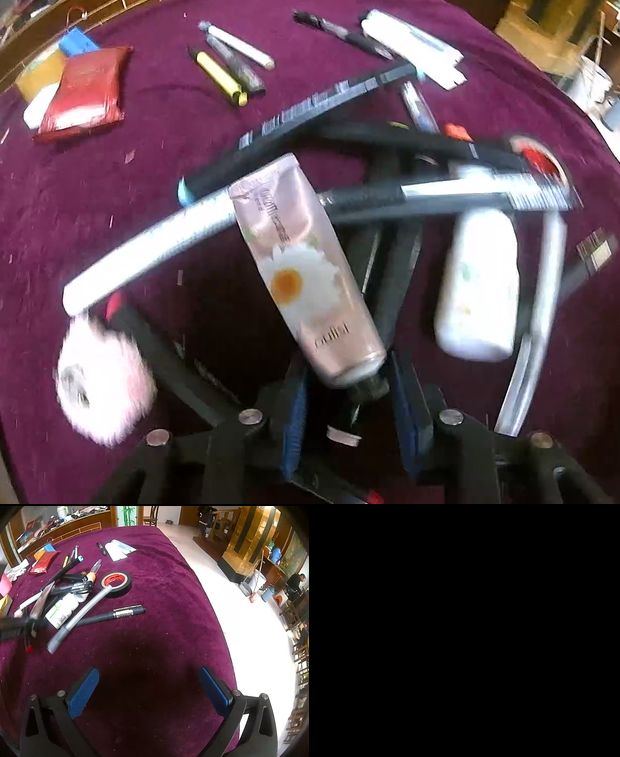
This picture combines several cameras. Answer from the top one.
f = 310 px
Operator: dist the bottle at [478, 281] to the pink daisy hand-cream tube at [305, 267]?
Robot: 6.8 centimeters
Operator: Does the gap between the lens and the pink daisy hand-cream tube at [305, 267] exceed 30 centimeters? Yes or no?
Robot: no
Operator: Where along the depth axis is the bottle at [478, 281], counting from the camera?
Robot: 10.9 centimeters
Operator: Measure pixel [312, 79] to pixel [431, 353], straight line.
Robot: 20.2 centimeters
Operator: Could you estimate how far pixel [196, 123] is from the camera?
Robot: 19.2 centimeters
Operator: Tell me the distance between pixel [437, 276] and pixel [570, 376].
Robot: 9.8 centimeters
